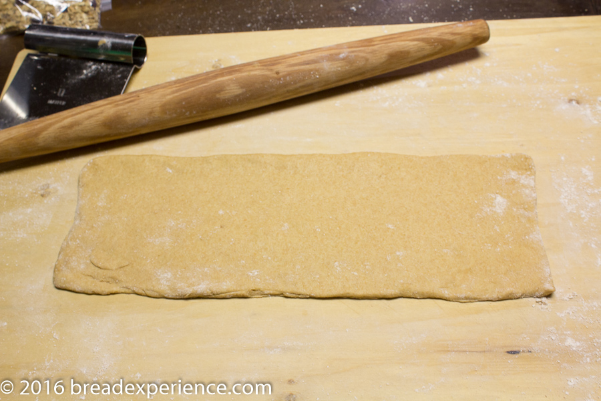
### Work out how far the rolled out dough is from the camera's viewpoint.
48.1 cm.

### Can you estimate how far the rolled out dough seen at 308,226 is from the surface at 105,193?
21.0 cm.

### Please tell me the depth of the surface at 312,212 as seen from the camera.
48.7 cm.

